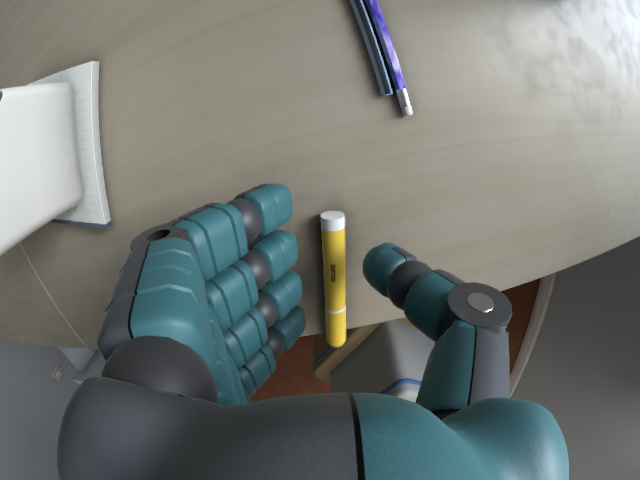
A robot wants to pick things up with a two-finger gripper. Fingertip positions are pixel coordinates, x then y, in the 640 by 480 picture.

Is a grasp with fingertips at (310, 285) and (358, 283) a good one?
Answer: Yes

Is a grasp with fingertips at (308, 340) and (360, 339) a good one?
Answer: No

